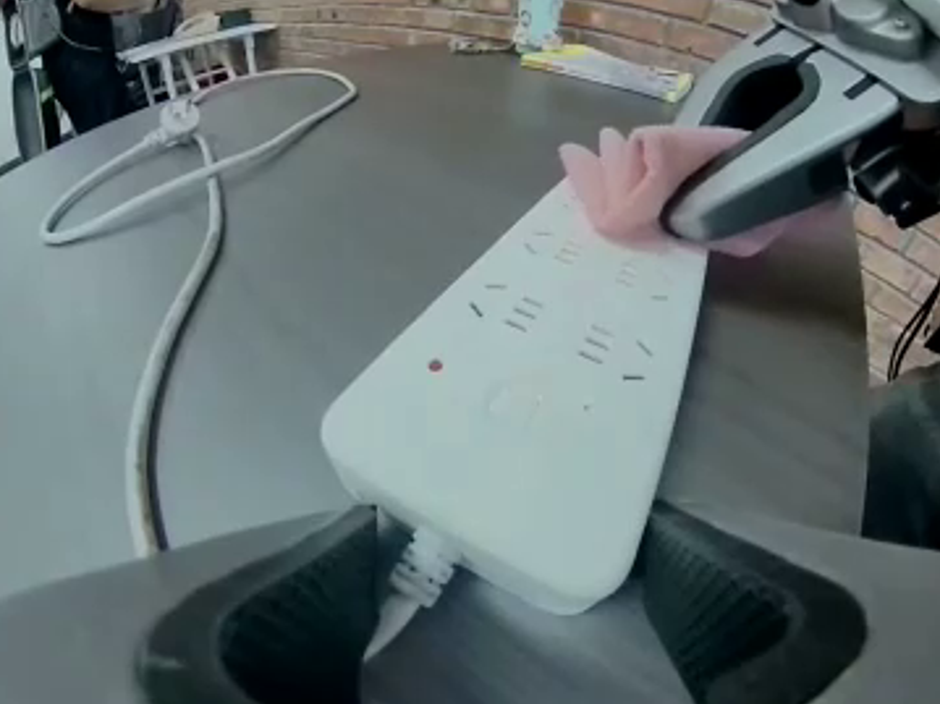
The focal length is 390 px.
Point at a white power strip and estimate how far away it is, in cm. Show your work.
Location: (538, 359)
Endpoints: (410, 324), (665, 452)
Span in the image = √((665 - 410)² + (452 - 324)²) = 285 px
Actual span ≈ 8.3 cm
Depth = focal length · actual span / span in the image = 390 · 8.3 / 285 = 11.4 cm
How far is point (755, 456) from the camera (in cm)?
12.7
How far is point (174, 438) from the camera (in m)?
0.112
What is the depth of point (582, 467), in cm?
9.3
